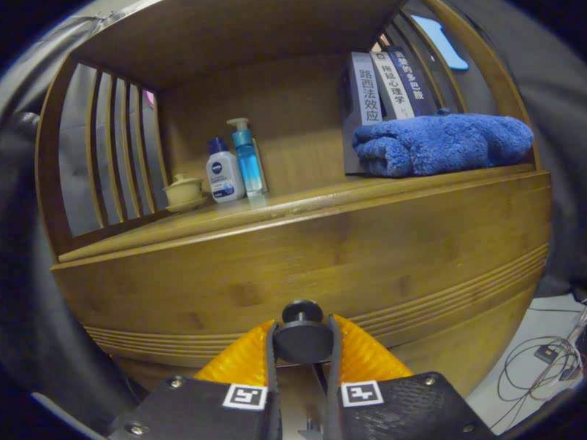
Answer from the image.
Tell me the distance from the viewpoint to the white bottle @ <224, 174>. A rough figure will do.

The white bottle @ <224, 174> sits about 17 inches away.

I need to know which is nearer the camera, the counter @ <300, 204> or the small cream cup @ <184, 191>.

The counter is closer to the camera.

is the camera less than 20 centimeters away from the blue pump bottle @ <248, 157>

no

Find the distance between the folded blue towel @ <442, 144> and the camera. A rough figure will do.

That's 6 inches.

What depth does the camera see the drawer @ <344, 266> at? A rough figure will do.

About 6 inches.

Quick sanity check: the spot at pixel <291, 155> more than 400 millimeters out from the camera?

yes

